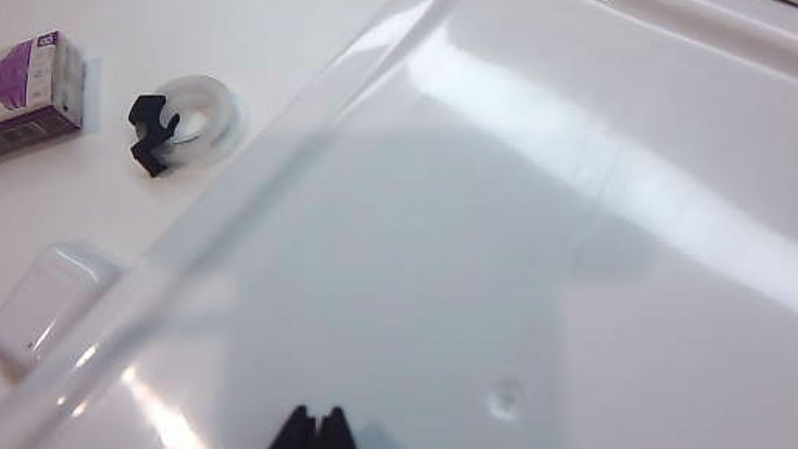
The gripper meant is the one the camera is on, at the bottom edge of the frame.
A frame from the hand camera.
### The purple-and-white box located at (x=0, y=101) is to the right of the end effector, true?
No

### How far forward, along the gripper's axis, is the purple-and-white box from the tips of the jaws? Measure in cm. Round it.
26 cm

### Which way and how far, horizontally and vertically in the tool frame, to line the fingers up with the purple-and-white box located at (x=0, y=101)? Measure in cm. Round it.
20 cm to the left, 8 cm down

